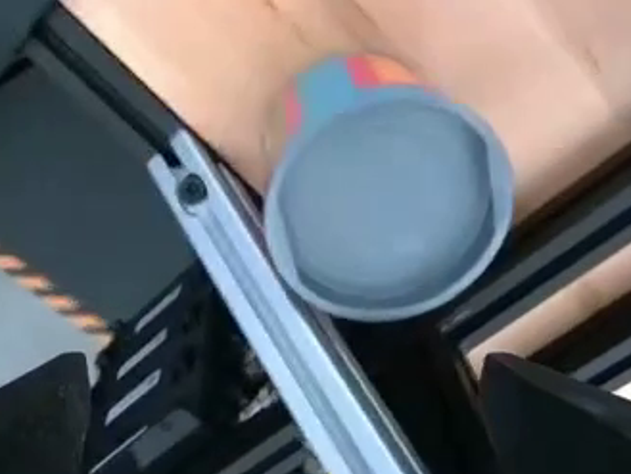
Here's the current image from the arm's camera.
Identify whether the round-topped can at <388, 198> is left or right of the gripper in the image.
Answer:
Confirmed: right.
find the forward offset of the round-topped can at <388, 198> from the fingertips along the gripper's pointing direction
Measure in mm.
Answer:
63 millimeters more.
